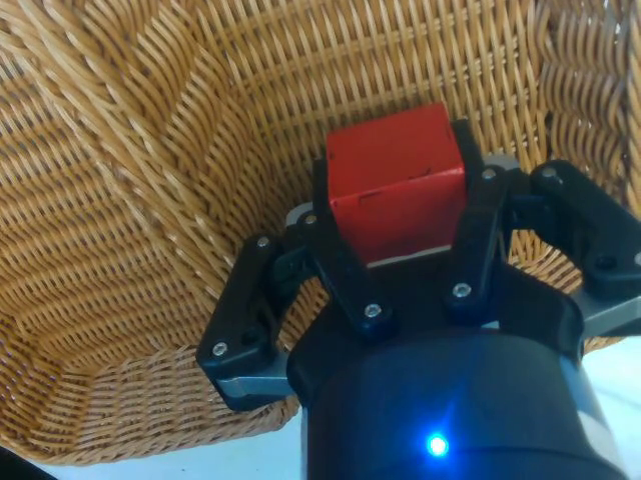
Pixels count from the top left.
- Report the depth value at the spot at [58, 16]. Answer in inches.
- 7.4in.
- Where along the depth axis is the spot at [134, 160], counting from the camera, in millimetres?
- 231mm.
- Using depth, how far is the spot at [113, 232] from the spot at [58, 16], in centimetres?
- 15.9cm.
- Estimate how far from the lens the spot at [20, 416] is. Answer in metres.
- 0.395m.
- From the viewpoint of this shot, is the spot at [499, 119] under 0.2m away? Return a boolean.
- False
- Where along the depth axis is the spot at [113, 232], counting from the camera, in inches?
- 13.0in.
